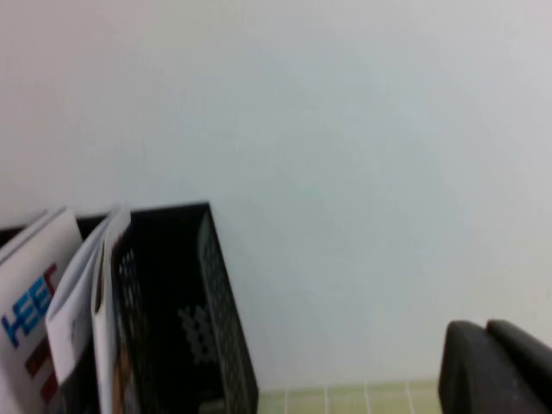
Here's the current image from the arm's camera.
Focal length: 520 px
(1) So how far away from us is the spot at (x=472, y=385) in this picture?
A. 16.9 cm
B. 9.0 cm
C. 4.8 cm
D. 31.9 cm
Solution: B
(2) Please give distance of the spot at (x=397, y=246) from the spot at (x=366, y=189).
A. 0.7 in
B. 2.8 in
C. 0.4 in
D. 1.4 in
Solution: B
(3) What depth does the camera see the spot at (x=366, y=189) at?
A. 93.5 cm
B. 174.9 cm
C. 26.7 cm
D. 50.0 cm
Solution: D
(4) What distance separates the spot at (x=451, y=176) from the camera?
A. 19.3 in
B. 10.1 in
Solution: A
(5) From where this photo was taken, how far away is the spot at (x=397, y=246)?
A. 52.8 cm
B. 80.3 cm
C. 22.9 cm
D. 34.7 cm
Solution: A
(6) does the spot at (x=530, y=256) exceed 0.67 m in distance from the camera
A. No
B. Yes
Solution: A
